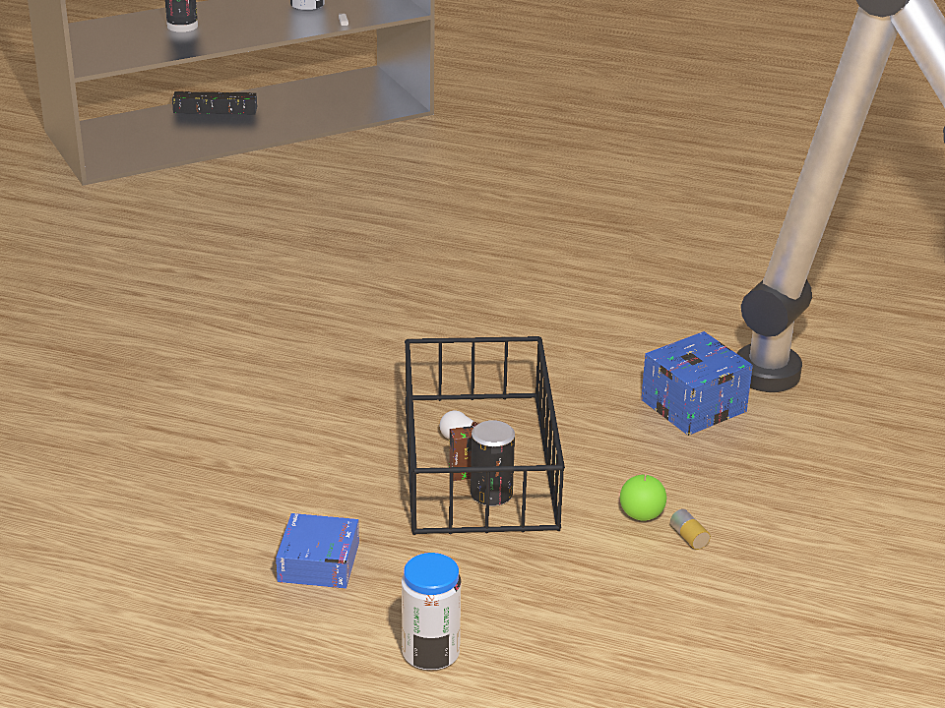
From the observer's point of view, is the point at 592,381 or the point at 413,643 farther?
the point at 592,381

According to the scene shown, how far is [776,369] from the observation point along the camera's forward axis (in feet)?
9.606

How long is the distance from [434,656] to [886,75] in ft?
7.514

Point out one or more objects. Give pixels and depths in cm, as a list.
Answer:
- box (318, 551): 248.2 cm
- can (492, 452): 259.3 cm

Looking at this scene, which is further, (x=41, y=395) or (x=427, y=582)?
(x=41, y=395)

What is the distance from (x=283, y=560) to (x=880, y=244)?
149.5 cm

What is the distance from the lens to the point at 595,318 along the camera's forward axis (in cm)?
312.4

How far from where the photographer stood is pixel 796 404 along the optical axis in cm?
290.1

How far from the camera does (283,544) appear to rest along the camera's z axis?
2493mm

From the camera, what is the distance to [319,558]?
8.100ft

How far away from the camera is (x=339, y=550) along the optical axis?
8.151ft

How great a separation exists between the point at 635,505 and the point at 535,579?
20.3 centimetres

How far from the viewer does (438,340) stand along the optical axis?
9.270 feet

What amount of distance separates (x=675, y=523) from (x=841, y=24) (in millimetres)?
2146

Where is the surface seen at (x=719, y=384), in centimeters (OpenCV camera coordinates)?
(40.3, 5.1, 280.2)

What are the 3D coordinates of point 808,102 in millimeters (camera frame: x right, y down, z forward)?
(769, -576, 3929)

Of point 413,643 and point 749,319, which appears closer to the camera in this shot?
point 413,643

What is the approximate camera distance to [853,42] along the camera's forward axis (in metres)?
2.566
